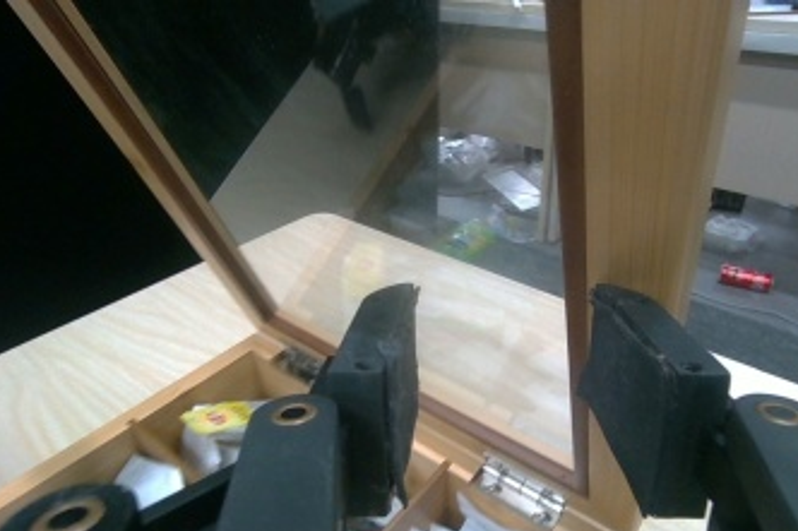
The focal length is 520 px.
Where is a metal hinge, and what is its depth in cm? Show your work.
Position in the image: (537, 500)
Endpoints: (478, 469), (560, 515)
Span in the image = √((560 − 478)² + (515 − 469)²) = 94 px
Physical span ≈ 3.9 cm
Distance from the camera = focal length × physical span ÷ span in the image = 520 × 3.9 ÷ 94 = 21.6 cm
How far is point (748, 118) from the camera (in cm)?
132.7
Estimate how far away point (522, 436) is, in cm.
21.4
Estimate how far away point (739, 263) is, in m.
1.70
